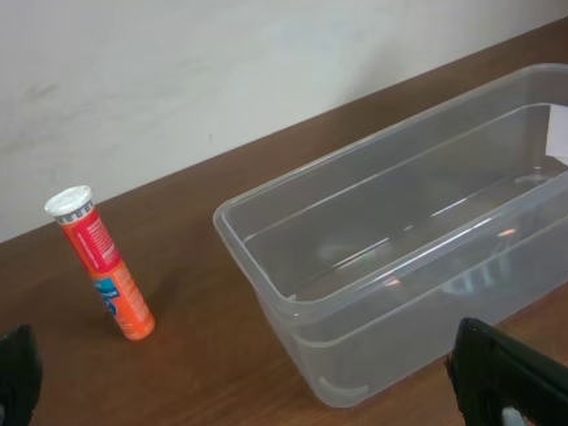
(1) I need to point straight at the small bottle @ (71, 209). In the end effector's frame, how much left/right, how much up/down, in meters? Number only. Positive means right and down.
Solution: (-0.121, +0.066)
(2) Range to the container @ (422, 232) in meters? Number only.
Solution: 0.372
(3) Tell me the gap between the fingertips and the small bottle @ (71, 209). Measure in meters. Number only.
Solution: 0.231
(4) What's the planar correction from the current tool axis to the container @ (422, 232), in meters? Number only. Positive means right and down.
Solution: (+0.151, +0.122)
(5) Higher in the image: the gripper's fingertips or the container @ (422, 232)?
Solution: the container @ (422, 232)
